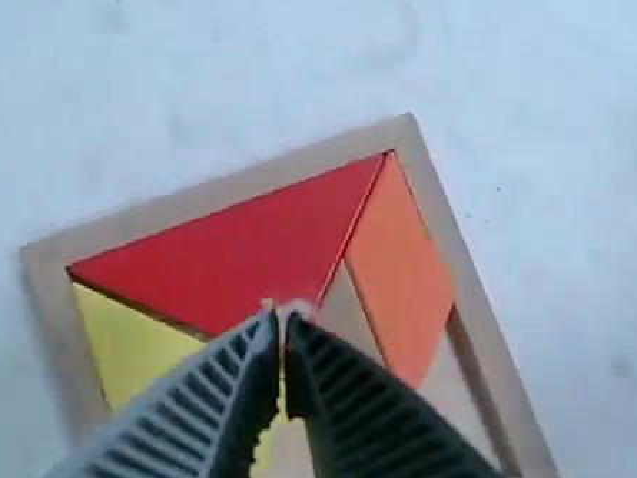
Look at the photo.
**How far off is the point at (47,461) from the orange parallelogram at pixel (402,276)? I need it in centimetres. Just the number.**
10.6

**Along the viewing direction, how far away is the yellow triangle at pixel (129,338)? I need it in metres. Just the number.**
0.168

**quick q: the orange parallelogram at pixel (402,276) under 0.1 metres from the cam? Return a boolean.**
false

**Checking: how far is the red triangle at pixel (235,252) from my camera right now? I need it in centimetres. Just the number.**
17.4

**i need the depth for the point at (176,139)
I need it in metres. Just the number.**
0.181

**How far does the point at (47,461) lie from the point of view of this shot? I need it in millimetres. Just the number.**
171

